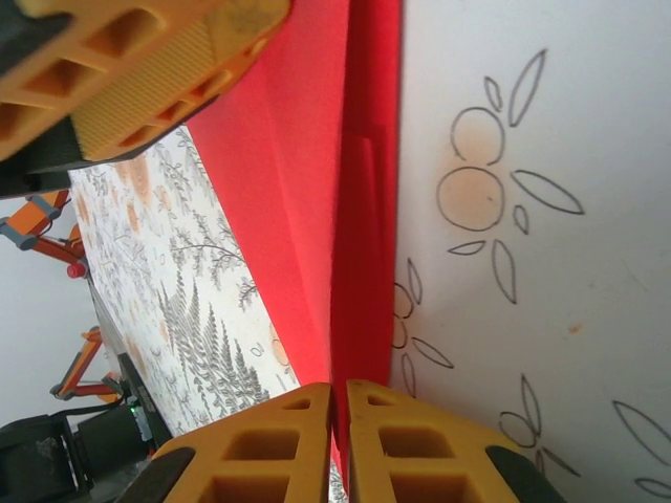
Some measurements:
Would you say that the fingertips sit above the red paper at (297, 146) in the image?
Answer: No.
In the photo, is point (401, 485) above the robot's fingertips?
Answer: No.
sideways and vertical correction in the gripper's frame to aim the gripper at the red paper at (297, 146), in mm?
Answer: 10 mm to the left, 51 mm up.
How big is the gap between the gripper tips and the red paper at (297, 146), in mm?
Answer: 60 mm.
